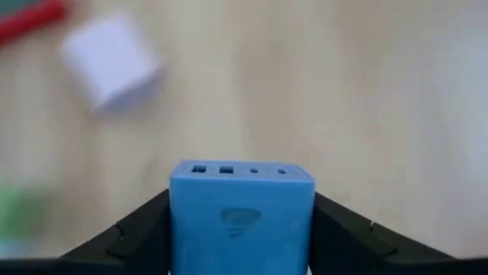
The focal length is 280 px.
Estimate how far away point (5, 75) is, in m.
0.170
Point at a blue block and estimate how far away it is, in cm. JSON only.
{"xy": [241, 202], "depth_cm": 8.4}
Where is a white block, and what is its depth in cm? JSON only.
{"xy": [111, 58], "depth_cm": 15.4}
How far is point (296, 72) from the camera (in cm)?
20.2
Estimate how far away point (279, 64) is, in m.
0.201
